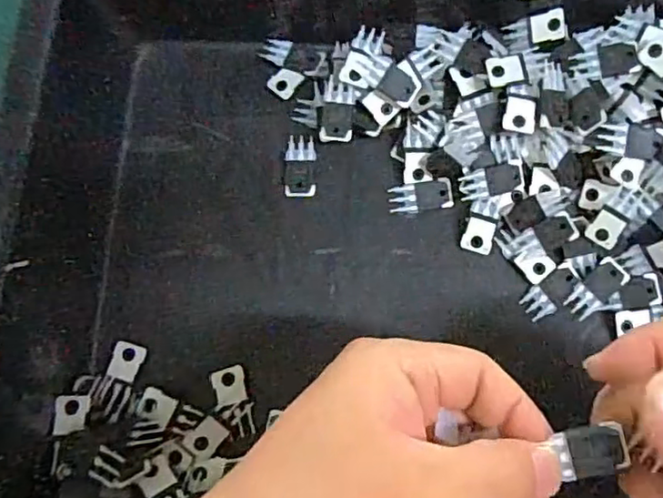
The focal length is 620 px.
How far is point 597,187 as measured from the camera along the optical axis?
30.2cm

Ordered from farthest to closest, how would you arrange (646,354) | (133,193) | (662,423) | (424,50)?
(133,193) → (424,50) → (646,354) → (662,423)

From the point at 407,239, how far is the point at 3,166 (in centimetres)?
18.8

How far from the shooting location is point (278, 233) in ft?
1.100

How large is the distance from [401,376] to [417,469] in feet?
0.103

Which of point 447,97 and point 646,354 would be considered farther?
point 447,97

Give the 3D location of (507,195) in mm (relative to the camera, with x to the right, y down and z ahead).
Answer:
(92, -28, 311)

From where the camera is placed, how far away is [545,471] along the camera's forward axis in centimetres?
20.4

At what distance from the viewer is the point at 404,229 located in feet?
1.061

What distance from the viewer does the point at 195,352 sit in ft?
1.061

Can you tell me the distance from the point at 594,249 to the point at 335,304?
0.135m

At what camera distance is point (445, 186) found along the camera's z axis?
0.322 metres

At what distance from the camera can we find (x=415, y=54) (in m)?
0.311

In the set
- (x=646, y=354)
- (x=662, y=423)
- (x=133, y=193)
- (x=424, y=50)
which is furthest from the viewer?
(x=133, y=193)

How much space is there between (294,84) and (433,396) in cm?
19.9

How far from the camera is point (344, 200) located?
33.0 cm

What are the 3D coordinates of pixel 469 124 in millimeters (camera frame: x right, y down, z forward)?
(71, -64, 304)

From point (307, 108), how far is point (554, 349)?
0.601 ft

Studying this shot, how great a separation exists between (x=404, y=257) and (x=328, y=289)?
0.140ft

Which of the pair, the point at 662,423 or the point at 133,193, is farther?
the point at 133,193

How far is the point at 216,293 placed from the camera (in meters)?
0.333

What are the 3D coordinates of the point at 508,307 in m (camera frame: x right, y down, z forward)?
(0.092, 0.030, 0.312)

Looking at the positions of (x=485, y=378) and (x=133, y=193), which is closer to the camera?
(x=485, y=378)
